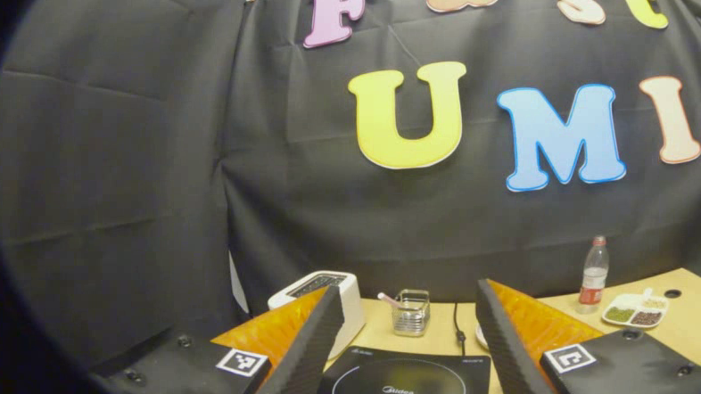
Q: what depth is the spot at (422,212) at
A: The z-distance from the camera to the spot at (422,212) is 79.6 cm.
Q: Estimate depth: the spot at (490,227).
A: The scene depth at the spot at (490,227) is 72.8 cm.
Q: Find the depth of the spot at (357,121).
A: Relative to the camera, the spot at (357,121) sits at a depth of 83.0 cm.
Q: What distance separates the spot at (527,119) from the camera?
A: From the lens, the spot at (527,119) is about 65.4 cm away.
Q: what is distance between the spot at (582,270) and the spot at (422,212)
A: The spot at (422,212) lies at a distance from the spot at (582,270) of about 54.2 cm.
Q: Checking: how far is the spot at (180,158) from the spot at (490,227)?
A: The direct distance between the spot at (180,158) and the spot at (490,227) works out to 102.2 cm.
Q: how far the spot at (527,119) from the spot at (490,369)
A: The estimated distance from the spot at (490,369) to the spot at (527,119) is 71.8 cm.
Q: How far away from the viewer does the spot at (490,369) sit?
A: The scene depth at the spot at (490,369) is 38.1 cm.
